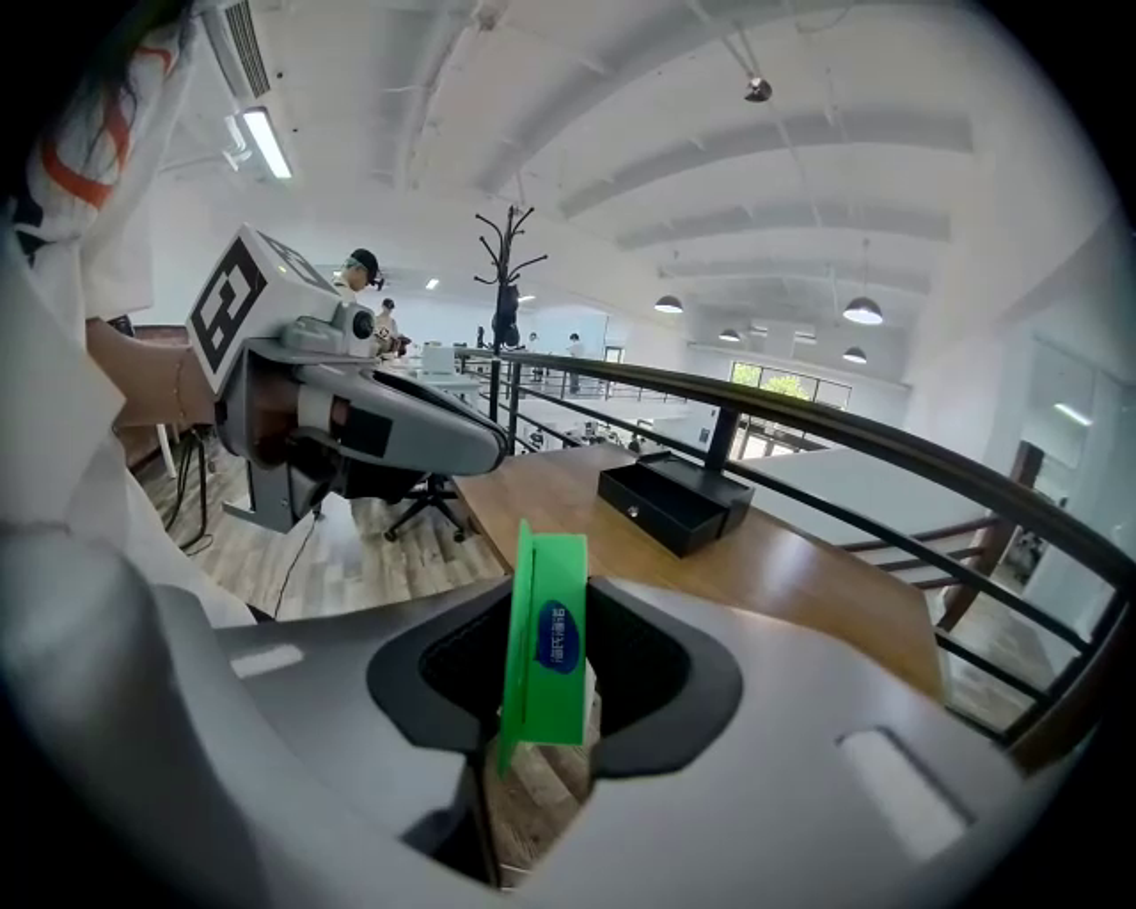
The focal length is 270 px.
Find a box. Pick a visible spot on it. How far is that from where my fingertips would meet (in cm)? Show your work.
Where the fingertips would meet: pixel (548, 575), depth ≈ 10.7 cm
Box: pixel (684, 503), depth ≈ 52.5 cm
Ahead = object depth - fingertip depth = 52.5 - 10.7 = 41.8 cm
Right of the fingertips ≈ 25.5 cm
Down from the fingertips ≈ 6.0 cm
Distance = √(ahead² + right² + down²) = √(41.8² + 25.5² + 6.0²) = 49.3 cm
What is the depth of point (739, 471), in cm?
71.9
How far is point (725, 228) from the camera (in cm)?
308.3
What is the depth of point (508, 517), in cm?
47.0
